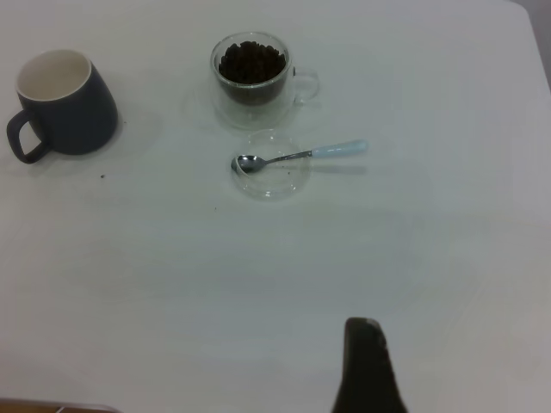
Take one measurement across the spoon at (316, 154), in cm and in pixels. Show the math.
Real span ≈ 15.0 cm
Edges: (231, 166), (366, 148)
Span in the image = √((366 - 231)² + (166 - 148)²) = 136 px
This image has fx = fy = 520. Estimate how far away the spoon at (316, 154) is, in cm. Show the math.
Distance from the camera = focal length × real span / span in the image = 520 × 15.0 / 136 = 57.4 cm
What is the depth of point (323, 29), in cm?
69.0
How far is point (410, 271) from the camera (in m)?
0.506
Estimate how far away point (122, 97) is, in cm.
63.6
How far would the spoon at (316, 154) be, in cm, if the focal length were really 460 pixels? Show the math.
Distance from the camera = focal length × real span / span in the image = 460 × 15.0 / 136 = 50.7 cm
